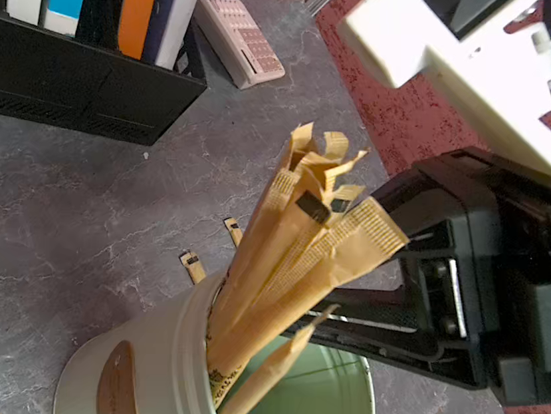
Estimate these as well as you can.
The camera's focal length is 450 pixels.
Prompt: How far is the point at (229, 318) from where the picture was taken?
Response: 17.3 cm

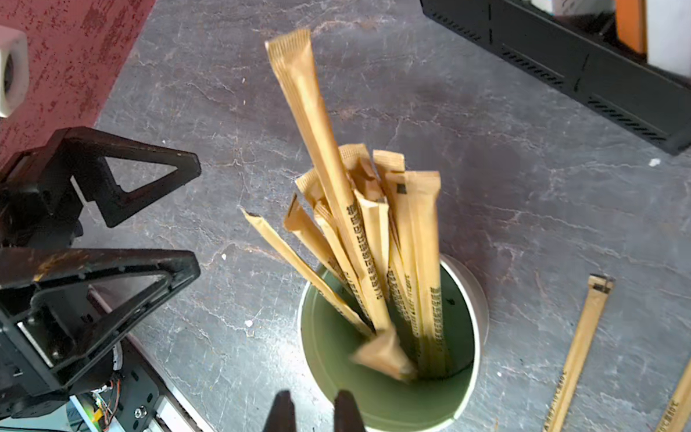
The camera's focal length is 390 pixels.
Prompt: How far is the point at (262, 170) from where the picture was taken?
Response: 46.1 cm

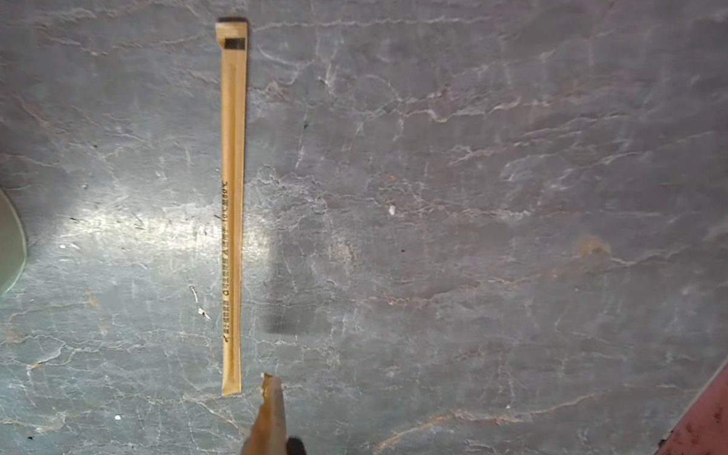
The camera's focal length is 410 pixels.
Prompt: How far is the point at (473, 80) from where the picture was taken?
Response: 22.9 cm

